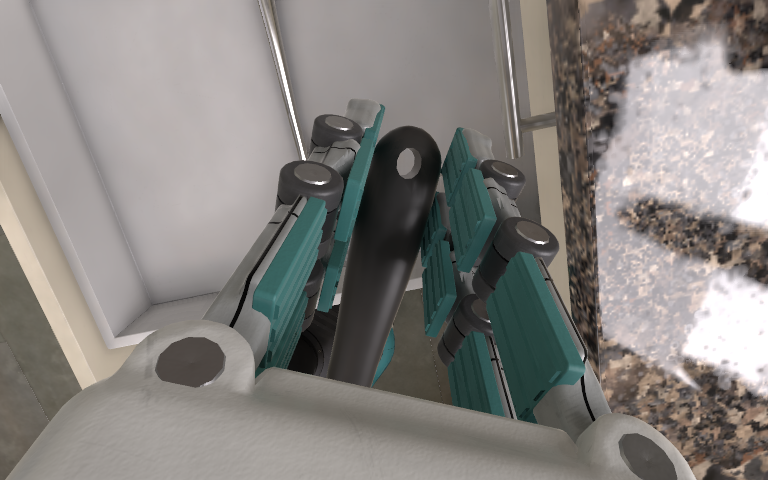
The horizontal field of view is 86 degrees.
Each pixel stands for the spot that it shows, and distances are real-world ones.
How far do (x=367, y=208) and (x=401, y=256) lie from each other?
2.2 centimetres

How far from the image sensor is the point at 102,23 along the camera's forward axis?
41.9cm

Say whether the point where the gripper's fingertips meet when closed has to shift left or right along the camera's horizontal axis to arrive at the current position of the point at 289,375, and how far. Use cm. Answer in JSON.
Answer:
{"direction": "left", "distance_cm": 1.9}

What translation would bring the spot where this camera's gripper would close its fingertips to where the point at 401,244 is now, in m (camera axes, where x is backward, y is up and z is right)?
(-0.008, -0.017, 0.000)

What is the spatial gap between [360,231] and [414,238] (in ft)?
0.068

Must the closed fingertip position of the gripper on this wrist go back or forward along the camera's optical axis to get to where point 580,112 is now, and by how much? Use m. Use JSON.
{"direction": "forward", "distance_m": 0.029}

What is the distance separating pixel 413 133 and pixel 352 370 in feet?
0.319

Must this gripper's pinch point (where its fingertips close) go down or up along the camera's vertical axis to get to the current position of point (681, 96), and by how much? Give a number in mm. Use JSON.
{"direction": "up", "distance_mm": 45}

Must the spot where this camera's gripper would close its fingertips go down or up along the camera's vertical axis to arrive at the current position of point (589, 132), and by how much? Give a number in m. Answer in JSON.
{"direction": "up", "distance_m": 0.031}

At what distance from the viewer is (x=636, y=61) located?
169 mm

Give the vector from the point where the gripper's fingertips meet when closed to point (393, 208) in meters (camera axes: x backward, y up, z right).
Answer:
(-0.005, -0.004, -0.003)

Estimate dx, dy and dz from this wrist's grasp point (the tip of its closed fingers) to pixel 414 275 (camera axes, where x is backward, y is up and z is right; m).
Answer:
(-0.281, -0.053, 0.025)

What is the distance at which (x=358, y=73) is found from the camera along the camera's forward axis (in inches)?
17.19

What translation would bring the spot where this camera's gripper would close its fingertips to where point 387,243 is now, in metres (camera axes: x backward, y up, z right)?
(-0.007, -0.017, -0.005)

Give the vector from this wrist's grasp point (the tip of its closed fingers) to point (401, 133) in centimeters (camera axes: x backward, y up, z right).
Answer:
(-0.3, 2.3, 0.0)

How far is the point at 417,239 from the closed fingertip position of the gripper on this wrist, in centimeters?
2.0

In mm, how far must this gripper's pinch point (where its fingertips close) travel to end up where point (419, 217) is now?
13

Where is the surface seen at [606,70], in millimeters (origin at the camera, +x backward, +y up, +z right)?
(-170, 70, 92)

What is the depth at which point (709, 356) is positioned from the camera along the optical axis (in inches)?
8.30

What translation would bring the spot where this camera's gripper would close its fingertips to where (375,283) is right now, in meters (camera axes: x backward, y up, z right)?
(-0.011, -0.032, -0.010)
